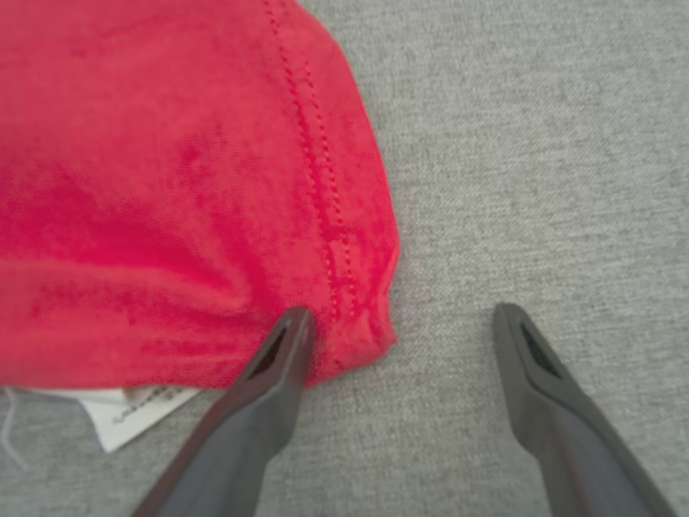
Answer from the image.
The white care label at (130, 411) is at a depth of 98 mm.
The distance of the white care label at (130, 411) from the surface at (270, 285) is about 39 mm.
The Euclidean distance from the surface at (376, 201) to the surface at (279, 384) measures 47 mm.
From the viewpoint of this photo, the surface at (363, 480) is 90 mm away.
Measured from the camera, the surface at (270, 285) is 101 mm away.
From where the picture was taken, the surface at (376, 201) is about 106 mm away.
